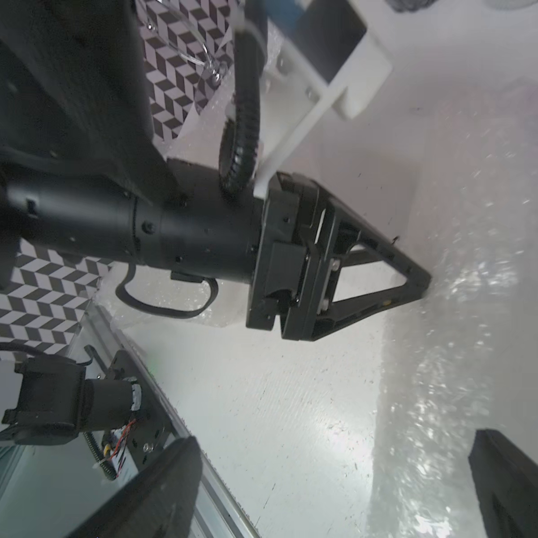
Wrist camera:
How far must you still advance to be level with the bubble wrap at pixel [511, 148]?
155 millimeters or so.
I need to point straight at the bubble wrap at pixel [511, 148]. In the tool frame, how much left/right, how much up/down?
It's 134 millimeters right and 70 millimeters up in the gripper's frame.
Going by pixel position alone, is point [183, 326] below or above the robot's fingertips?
Point [183, 326] appears above the robot's fingertips in the image.
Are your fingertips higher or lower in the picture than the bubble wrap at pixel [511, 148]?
The fingertips are lower in the picture.
